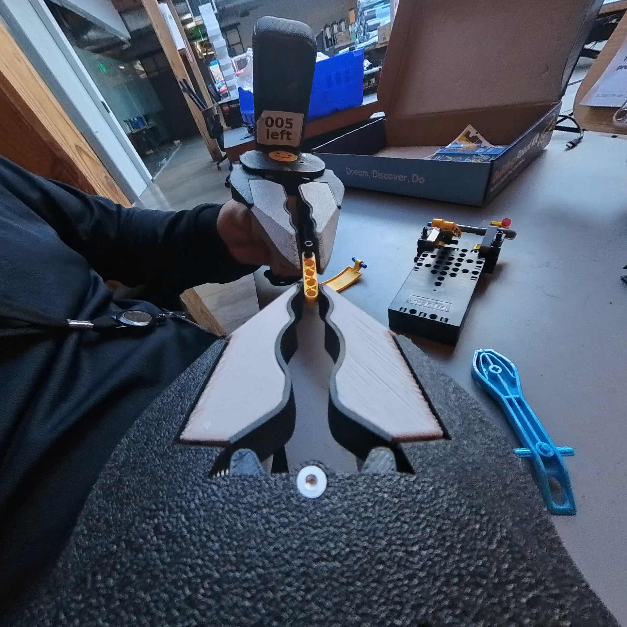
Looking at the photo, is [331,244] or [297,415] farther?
[297,415]

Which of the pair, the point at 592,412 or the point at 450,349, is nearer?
the point at 592,412

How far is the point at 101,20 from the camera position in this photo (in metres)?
4.09

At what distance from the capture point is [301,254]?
0.522ft

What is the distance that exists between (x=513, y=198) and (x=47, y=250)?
1.736 ft

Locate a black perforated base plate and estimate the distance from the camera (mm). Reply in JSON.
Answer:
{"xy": [437, 288], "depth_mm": 230}

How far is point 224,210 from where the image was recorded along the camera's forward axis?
28.7 cm

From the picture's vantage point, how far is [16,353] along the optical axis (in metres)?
0.17

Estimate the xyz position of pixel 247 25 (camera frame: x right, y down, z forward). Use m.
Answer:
(-1.235, -5.383, 4.913)

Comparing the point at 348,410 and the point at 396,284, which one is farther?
the point at 396,284

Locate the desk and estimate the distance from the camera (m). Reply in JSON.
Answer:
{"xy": [560, 271], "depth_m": 0.243}

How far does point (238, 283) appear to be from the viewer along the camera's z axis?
5.365 feet

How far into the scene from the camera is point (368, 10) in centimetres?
315.1

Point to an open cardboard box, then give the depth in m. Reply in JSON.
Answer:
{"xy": [441, 162], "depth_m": 0.347}

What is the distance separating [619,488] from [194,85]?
5916 mm

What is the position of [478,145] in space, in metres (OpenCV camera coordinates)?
(0.299, -0.305, 0.477)

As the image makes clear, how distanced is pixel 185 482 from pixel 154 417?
2.1 centimetres

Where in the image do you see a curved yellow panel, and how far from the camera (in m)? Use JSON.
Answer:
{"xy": [342, 276], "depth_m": 0.311}

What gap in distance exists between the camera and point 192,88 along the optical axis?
358.1 centimetres

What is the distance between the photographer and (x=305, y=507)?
0.160 ft

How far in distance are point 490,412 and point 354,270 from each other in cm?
19.0
